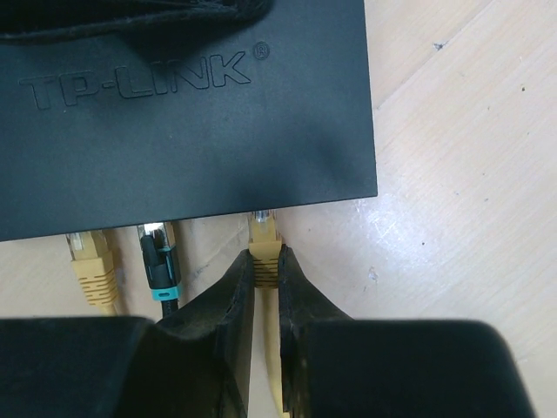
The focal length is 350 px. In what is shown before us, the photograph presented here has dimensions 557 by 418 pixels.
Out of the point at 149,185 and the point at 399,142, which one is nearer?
the point at 149,185

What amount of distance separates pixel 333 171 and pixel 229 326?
0.07 meters

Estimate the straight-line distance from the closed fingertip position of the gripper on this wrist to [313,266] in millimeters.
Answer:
21

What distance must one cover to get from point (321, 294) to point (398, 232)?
0.236 feet

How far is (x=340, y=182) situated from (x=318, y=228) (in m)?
0.03

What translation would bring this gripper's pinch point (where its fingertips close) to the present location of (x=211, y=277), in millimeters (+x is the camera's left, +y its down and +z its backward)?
(25, 10, -2)

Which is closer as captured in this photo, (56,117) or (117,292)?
(56,117)

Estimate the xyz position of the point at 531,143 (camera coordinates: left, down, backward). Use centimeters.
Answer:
(-10.6, -2.9, -14.3)

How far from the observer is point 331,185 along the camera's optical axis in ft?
0.40

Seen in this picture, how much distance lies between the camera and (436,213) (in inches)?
5.82

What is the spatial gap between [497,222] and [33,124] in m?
0.18

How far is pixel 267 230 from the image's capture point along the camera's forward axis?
0.451ft

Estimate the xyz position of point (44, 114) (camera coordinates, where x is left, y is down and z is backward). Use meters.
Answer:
(0.079, -0.033, -0.114)

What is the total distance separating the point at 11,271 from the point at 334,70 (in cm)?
15.8

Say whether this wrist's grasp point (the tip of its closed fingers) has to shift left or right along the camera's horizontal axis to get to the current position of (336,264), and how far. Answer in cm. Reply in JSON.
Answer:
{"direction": "right", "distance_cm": 3.0}

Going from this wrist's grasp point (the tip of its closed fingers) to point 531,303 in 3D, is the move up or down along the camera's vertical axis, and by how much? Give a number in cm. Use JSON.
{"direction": "down", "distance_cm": 2.3}

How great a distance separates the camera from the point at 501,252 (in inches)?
5.97

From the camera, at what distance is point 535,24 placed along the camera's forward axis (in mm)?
135

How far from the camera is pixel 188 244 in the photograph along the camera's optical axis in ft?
0.49

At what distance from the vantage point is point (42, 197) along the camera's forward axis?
0.12 meters

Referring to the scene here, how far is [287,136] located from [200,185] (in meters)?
0.04

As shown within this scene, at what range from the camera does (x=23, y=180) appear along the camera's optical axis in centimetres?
11.8

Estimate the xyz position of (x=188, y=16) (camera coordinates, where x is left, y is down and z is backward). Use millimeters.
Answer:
(27, -58, -102)

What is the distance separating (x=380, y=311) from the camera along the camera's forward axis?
0.511 feet

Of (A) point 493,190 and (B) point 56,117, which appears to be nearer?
(B) point 56,117
